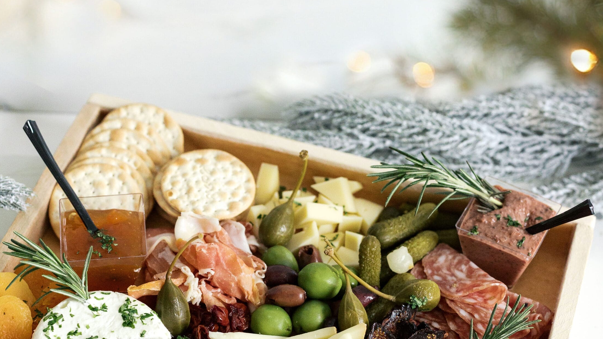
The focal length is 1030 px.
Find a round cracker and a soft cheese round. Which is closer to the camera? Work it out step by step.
Round cracker: at (208, 184), depth ≈ 66.5 cm
Soft cheese round: at (93, 327), depth ≈ 57.3 cm
Comparison: 57.3 < 66.5
Closer to the camera: soft cheese round
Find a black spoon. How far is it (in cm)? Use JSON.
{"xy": [58, 174], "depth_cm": 60.4}
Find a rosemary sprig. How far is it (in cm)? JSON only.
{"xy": [436, 180], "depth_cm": 62.7}
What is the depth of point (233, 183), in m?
0.670
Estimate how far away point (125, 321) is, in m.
0.573
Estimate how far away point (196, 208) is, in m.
0.652
